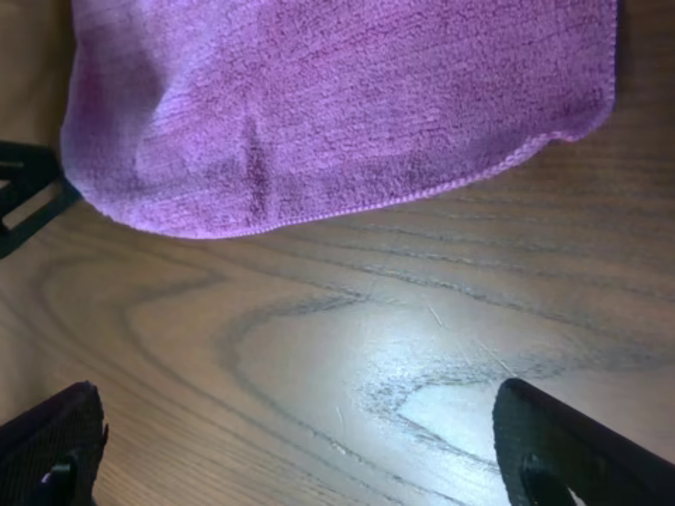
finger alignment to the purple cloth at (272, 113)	left: 1.0 centimeters, up: 4.1 centimeters
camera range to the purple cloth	21.5 centimeters
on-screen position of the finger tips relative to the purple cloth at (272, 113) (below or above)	below
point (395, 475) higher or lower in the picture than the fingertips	lower
